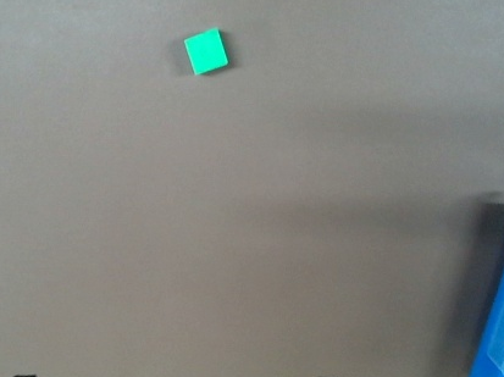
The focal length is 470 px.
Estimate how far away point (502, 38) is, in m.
0.470
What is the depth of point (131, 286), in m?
0.595
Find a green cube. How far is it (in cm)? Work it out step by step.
Pixel: (206, 53)
Opposite edges: (200, 33), (212, 69)
Size in pixels = √((212 − 200)² + (69 − 33)²) = 38 px
Actual size ≈ 3.6 cm
Distance = focal length × actual size ÷ size in pixels = 470 × 3.6 ÷ 38 = 44.5 cm
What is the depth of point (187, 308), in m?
0.600
